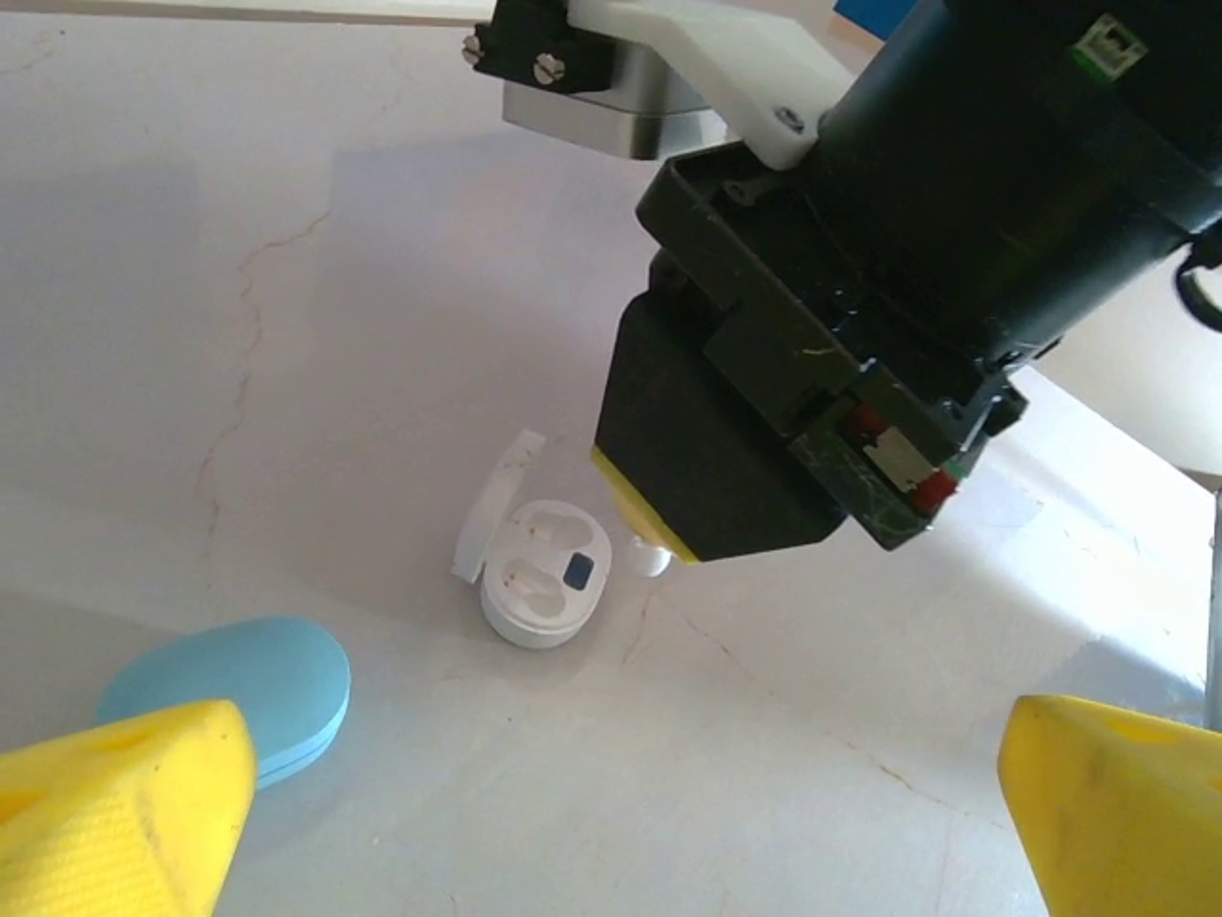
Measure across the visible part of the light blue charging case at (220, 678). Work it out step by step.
Physical size ≈ 5.0 cm
Edges: (153, 652), (338, 725)
Size in the image = √((338 - 153)² + (725 - 652)²) = 199 px
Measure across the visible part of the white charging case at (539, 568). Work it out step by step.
Physical size ≈ 5.7 cm
Edges: (485, 485), (579, 628)
Size in the image = √((579 - 485)² + (628 - 485)²) = 171 px
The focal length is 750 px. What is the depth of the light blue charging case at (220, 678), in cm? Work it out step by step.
Distance from the camera = focal length × physical size / size in the image = 750 × 5.0 / 199 = 18.8 cm
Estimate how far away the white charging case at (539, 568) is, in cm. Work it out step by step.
Distance from the camera = focal length × physical size / size in the image = 750 × 5.7 / 171 = 25.0 cm
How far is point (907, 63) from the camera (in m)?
0.109
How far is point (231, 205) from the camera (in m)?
0.364
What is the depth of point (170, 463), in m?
0.256
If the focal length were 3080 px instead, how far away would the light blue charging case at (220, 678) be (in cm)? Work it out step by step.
Distance from the camera = focal length × physical size / size in the image = 3080 × 5.0 / 199 = 77.4 cm
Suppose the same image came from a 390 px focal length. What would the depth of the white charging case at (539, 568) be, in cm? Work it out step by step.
Distance from the camera = focal length × physical size / size in the image = 390 × 5.7 / 171 = 13.0 cm
